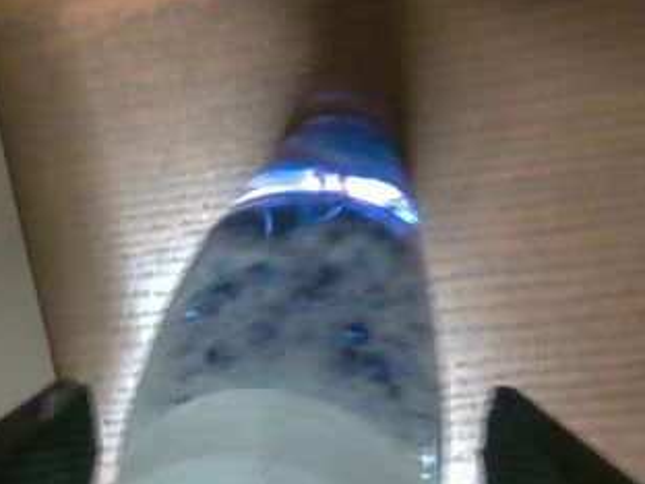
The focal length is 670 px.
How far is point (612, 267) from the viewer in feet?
0.629

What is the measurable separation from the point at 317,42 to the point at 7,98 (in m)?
0.091

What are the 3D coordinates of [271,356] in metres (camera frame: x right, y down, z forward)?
(-0.007, 0.015, 0.088)

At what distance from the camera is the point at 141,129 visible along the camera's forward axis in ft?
0.610

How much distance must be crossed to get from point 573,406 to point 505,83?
3.83 inches

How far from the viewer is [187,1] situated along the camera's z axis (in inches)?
6.88

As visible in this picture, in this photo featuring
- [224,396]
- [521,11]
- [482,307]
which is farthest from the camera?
[482,307]

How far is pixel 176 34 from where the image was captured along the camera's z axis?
177mm

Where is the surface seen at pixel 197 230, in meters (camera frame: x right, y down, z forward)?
(-0.037, -0.003, 0.194)

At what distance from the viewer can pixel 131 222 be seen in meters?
0.194

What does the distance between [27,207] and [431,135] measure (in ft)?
0.392

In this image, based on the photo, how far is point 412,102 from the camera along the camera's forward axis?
0.180m

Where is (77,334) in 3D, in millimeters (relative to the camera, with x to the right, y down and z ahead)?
(-76, 29, 206)

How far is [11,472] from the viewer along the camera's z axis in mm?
72

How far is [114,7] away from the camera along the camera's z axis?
176mm

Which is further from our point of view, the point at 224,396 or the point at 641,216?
the point at 641,216

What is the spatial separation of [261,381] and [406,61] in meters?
0.117

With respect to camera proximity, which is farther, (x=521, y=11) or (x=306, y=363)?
(x=521, y=11)

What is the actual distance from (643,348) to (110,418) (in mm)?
162

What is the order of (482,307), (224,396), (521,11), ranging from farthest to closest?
(482,307)
(521,11)
(224,396)

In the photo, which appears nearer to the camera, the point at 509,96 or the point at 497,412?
the point at 497,412

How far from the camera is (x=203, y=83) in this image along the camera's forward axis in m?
0.181

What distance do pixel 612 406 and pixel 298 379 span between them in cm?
15.1
